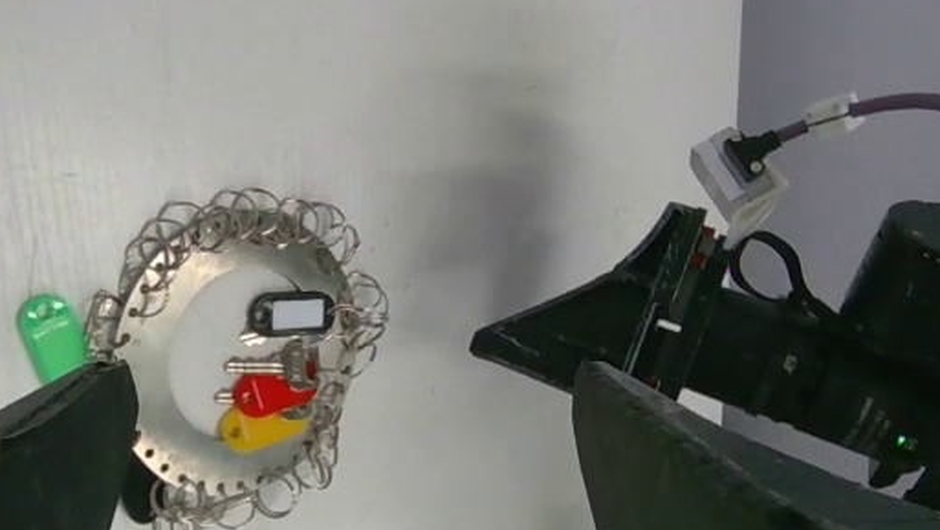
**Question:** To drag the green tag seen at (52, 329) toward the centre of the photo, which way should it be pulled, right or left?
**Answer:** right

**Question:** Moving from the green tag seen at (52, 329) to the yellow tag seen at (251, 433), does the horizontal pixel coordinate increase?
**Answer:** yes

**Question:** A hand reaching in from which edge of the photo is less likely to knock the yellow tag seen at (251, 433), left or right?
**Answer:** right

